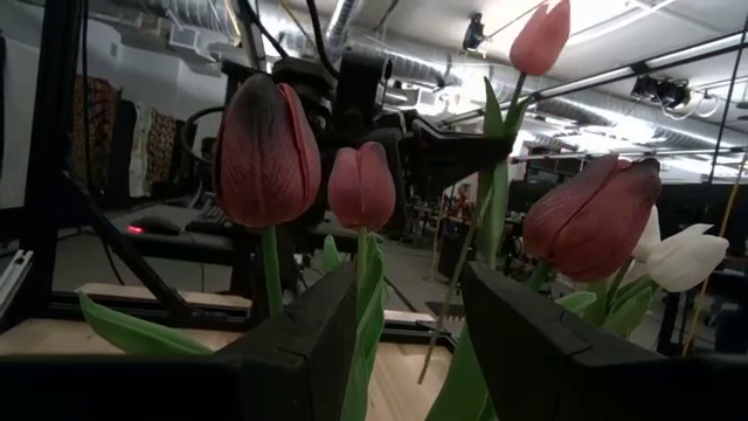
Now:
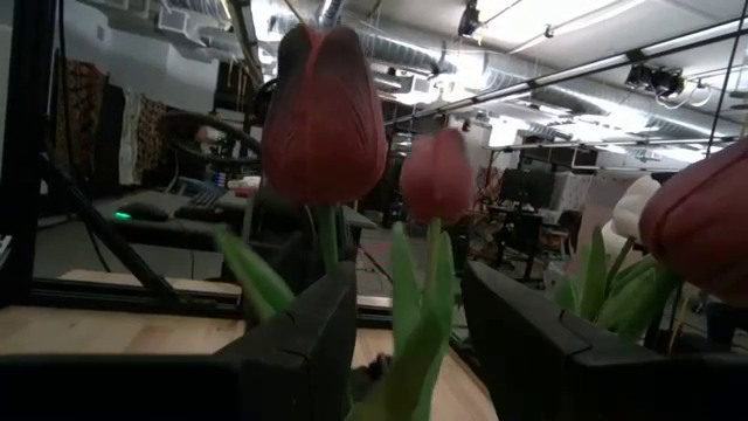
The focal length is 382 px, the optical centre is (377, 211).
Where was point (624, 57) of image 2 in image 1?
[629, 70]
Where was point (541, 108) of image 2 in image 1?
[547, 119]
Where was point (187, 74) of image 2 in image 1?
[197, 88]
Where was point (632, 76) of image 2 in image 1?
[638, 87]
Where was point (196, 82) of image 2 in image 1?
[206, 95]
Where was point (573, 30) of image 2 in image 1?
[577, 43]
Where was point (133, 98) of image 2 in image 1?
[144, 112]
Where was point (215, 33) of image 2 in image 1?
[224, 49]
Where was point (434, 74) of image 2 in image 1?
[439, 87]
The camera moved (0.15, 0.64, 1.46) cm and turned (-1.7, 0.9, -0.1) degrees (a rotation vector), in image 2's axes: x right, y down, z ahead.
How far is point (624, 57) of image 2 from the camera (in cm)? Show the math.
Match in image 1: (629, 70)
Lens distortion: small
With the camera's turn undone = (629, 70) rotated by (1.7, -0.9, 0.1) degrees = (624, 59)
Parallax in y = 59 - 57 = 2 px, too small to triangulate
Depth ≈ 306.0 cm
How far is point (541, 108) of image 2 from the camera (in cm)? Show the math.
Match in image 1: (547, 119)
Lens distortion: small
With the camera's turn undone = (547, 119) rotated by (1.7, -0.9, 0.1) degrees = (541, 108)
Parallax in x = 541 - 541 = 0 px, too small to triangulate
Depth ≈ 537.0 cm
